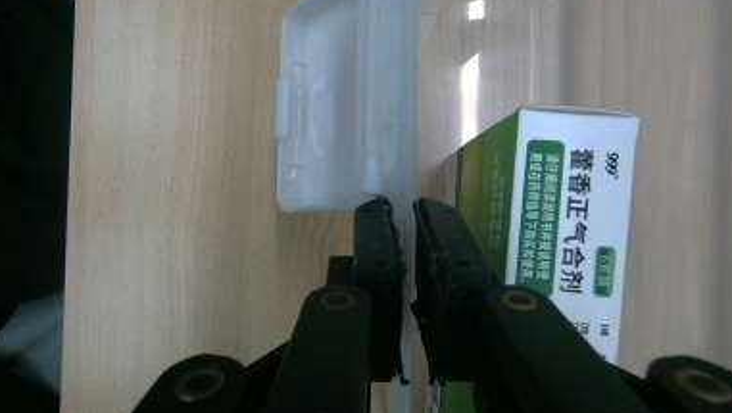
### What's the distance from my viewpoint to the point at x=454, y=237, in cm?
8.7 centimetres

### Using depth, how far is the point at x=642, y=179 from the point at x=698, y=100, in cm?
4.4 centimetres

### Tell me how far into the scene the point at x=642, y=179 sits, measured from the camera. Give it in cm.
18.8 centimetres

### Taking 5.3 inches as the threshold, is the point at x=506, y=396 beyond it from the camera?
Nope

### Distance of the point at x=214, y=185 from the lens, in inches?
7.5 inches

